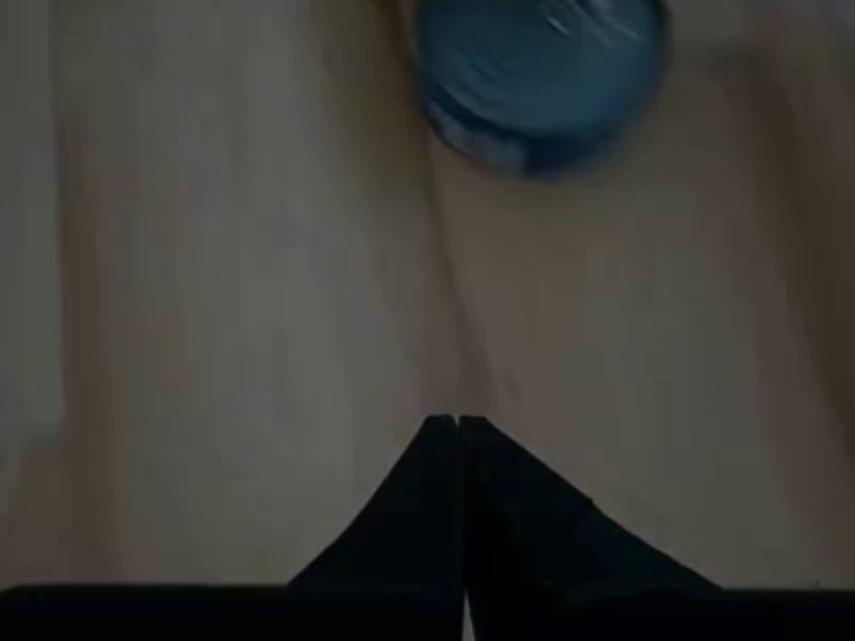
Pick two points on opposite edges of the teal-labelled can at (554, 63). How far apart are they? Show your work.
Physical size ≈ 8.3 cm
Edge pixels: (419, 63), (664, 63)
Size in pixels = 664 - 419 = 245 px
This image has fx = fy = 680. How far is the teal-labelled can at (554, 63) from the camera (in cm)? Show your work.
Depth = focal length * physical size / size in pixels = 680 * 8.3 / 245 = 23.0 cm
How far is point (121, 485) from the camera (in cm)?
21.6
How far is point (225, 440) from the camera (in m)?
0.220
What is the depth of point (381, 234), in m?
0.240
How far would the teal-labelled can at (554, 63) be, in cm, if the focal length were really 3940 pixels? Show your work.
Depth = focal length * physical size / size in pixels = 3940 * 8.3 / 245 = 133.5 cm
